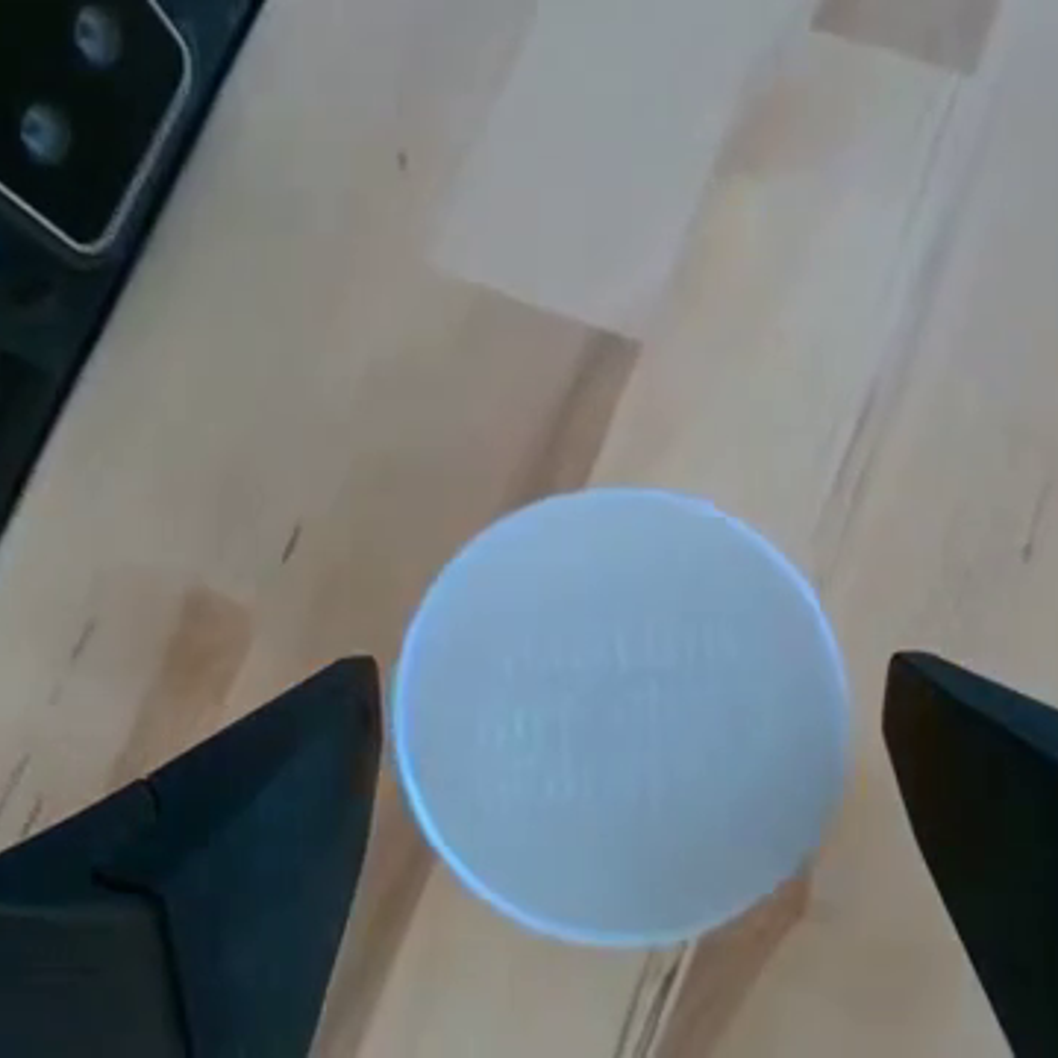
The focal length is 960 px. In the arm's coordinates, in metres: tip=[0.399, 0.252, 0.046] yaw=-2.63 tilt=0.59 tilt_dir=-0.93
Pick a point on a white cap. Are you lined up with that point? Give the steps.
White cap: pixel (627, 695)
Where the gripper would land: (650, 693)
Offset right in the image ≈ -0.002 m
Offset up in the image ≈ 0.000 m
Image right, in the arm's axes = (cos(yaw), sin(yaw)) = (cos(-2.63), sin(-2.63)) = (-0.872, -0.490)
Image up, in the arm's axes = (-sin(yaw), cos(yaw)) = (0.490, -0.872)
Move = offset right × image right + offset up × image up = -0.002 × (-0.872, -0.490) + 0.000 × (0.490, -0.872) = (0.002, 0.001) m
Target = tip + move = (0.399, 0.252) + (0.002, 0.001) = (0.401, 0.253) m
Distance to move = √(0.002² + 0.001²) = 0.002 m
Lined up (within 0.02 m)? 0.002 < 0.02, so yes
